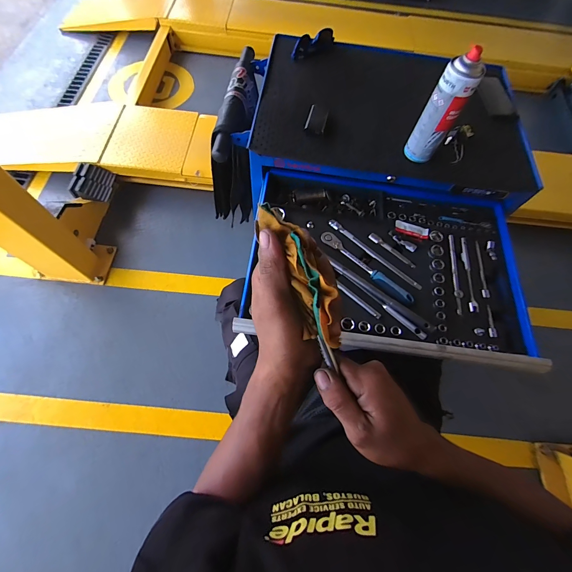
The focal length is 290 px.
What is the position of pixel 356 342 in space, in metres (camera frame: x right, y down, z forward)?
(0.135, 0.106, 0.565)

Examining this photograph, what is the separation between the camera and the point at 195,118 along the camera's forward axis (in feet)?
5.77

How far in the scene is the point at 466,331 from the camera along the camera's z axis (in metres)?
0.61

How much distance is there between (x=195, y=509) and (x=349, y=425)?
19.5cm

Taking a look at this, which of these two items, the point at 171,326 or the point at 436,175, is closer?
the point at 436,175

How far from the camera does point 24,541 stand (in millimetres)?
1144

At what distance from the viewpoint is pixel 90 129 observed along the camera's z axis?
1744 millimetres

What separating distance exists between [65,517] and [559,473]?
211.1cm

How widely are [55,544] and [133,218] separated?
1467 mm

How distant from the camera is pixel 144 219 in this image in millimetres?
1642

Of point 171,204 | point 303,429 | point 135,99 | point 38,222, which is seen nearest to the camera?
point 303,429

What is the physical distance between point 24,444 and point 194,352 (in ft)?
2.42

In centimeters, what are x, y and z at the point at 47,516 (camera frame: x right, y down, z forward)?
(-90.7, 87.2, 117.0)

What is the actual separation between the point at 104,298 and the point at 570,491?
2.37 meters

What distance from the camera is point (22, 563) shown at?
1.12 metres

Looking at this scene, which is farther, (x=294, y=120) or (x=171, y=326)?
(x=171, y=326)

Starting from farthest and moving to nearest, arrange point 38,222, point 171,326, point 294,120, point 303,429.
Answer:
point 171,326 → point 38,222 → point 294,120 → point 303,429

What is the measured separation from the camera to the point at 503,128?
72.7cm

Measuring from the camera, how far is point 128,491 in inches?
47.33

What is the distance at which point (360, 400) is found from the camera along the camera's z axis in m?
0.28

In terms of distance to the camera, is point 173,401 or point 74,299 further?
point 74,299

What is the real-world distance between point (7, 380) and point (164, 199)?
109.7 cm

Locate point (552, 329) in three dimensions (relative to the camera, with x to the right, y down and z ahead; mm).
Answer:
(1838, 298, 2018)
